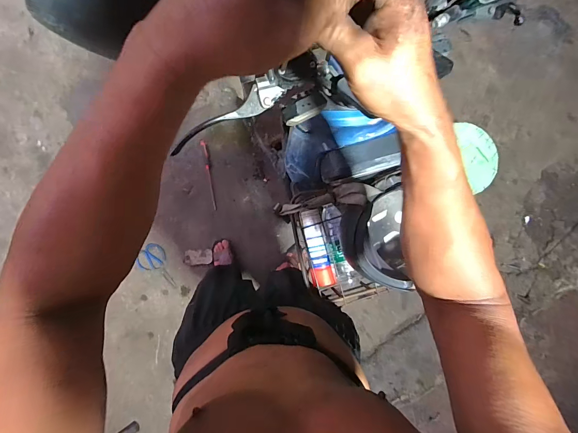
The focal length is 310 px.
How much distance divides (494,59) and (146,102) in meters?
1.875

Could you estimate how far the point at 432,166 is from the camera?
255mm

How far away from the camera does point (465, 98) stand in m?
1.575

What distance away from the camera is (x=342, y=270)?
781mm

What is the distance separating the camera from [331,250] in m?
0.780

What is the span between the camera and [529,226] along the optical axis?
1426mm

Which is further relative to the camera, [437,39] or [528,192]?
[528,192]

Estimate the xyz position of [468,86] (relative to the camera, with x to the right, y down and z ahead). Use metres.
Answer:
(0.900, -0.654, 1.570)

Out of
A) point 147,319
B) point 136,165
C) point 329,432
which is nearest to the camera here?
point 136,165

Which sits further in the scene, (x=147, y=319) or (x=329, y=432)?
(x=147, y=319)

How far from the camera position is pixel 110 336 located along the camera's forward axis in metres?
1.305

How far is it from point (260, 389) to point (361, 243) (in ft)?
1.014

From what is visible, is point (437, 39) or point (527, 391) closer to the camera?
point (527, 391)

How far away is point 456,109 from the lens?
1628 millimetres

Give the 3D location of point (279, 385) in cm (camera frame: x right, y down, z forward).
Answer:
(-1.0, 17.9, 33.2)

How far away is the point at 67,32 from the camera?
0.204 m

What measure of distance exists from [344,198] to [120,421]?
4.439ft

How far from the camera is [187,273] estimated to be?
4.461 ft

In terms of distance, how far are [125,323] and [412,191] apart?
1.396 meters

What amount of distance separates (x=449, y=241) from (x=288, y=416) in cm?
21.8

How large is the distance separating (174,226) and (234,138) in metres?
0.472

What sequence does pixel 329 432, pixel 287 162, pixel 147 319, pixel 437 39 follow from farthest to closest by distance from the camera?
pixel 147 319
pixel 287 162
pixel 437 39
pixel 329 432

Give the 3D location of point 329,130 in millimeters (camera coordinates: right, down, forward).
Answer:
(73, -156, 569)
